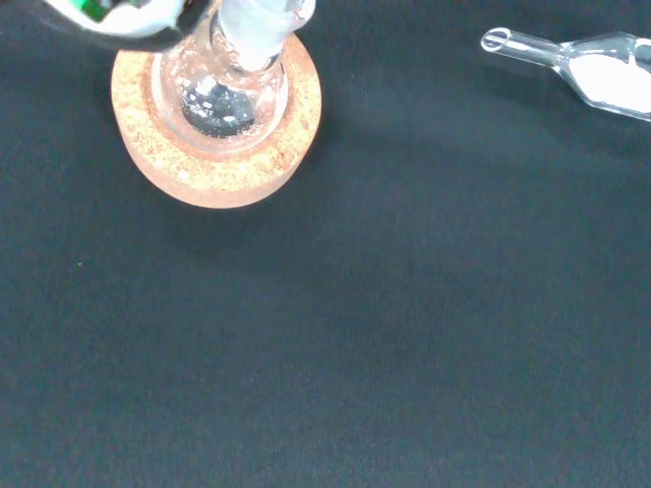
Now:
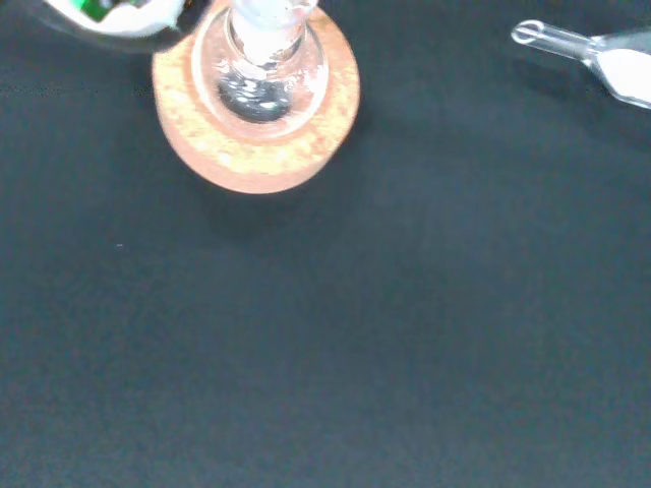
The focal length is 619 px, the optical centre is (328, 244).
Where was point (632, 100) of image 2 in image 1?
[603, 105]
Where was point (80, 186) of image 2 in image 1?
[41, 204]
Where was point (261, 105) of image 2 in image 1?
[223, 119]
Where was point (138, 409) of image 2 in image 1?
[102, 428]
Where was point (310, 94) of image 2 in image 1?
[272, 107]
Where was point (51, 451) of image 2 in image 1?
[14, 472]
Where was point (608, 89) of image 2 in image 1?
[580, 95]
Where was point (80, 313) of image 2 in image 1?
[42, 333]
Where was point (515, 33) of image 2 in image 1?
[483, 41]
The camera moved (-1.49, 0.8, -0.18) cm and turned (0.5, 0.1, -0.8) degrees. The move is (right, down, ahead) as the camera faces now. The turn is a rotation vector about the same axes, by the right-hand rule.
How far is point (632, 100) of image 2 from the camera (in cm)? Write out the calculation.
Same point in image 1: (603, 105)
Lens distortion: small
With the camera's turn undone = (603, 105) rotated by (-0.5, -0.1, 0.8) degrees = (603, 115)
Disparity in x = 603 - 632 = -29 px
Pixels from centre = 603 - 328 = 275 px
Depth = (focal length × move right - pixels from centre × move ahead) / disparity = (619 × (-1.49) - 275 × (-0.18)) / (-29) = (-922.31 - (-49.5)) / (-29) = -872.81 / (-29) = 30.1 cm
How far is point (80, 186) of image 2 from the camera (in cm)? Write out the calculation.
Same point in image 1: (41, 204)
Lens distortion: small
With the camera's turn undone = (41, 204) rotated by (-0.5, -0.1, 0.8) degrees = (40, 205)
Disparity in x = 40 - 80 = -40 px
Pixels from centre = 40 - 328 = -288 px
Depth = (focal length × move right - pixels from centre × move ahead) / disparity = (619 × (-1.49) - (-288) × (-0.18)) / (-40) = (-922.31 - 51.84) / (-40) = -974.15 / (-40) = 24.4 cm
